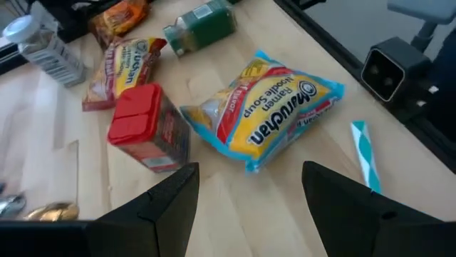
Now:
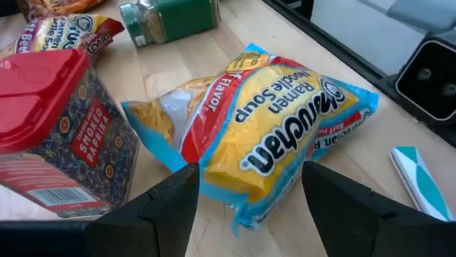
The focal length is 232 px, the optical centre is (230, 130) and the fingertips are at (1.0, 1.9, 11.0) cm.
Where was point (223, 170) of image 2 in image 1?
[238, 144]
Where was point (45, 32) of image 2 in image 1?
[119, 57]
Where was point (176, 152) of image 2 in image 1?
[214, 135]
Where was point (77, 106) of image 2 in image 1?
[160, 115]
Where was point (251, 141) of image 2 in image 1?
[252, 128]
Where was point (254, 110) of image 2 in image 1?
[254, 110]
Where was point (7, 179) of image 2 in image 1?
[134, 154]
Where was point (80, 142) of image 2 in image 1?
[164, 133]
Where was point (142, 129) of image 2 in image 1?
[194, 123]
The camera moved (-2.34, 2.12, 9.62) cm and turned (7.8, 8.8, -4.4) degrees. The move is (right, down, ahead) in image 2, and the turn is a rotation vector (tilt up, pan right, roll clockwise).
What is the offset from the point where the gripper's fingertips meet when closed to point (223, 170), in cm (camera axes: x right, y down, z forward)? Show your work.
In image 1: (238, 144)
Lens distortion: small
Without the rotation = (238, 144) rotated by (-7.8, -8.8, 4.4) degrees = (200, 176)
Parallax in x = 200 − 223 = -23 px
Pixels from centre = 200 − 230 = -30 px
Depth = (focal length × move right − pixels from centre × move ahead) ÷ parallax = (232 × (-2.34) − (-30) × 9.62) ÷ (-23) = (-542.88 − (-288.6)) ÷ (-23) = -254.28 ÷ (-23) = 11.1 cm
Right of the camera = (x − centre x) × depth ÷ focal length = (223 − 230) × 11.1 ÷ 232 = -0.3 cm
Down from the camera = (y − centre y) × depth ÷ focal length = (170 − 130) × 11.1 ÷ 232 = 1.9 cm
Offset = (right, down, depth) − fingertips = (-0.3, 1.9, 11.1) − (1.0, 1.9, 11.0) = (-1.3, 0.0, 0.1) cm
Between the fingers? yes
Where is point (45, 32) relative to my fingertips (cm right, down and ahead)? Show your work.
In image 1: (119, 57)
Lens distortion: small
Without the rotation = (119, 57) rotated by (-7.8, -8.8, 4.4) degrees = (82, 76)
Parallax in y = 76 − 32 = 44 px
Pixels from centre = 76 − 130 = -54 px
Depth = (focal length × move down − pixels from centre × move ahead) ÷ parallax = (232 × 2.12 − (-54) × 9.62) ÷ 44 = (491.84 − (-519.48)) ÷ 44 = 1011.32 ÷ 44 = 23.0 cm
Right of the camera ≈ -18.6 cm
Down from the camera ≈ -9.9 cm
Offset = (right, down, depth) − fingertips = (-18.6, -9.9, 23.0) − (1.0, 1.9, 11.0) = (-19.6, -11.8, 12.0) cm
Between the fingers? no
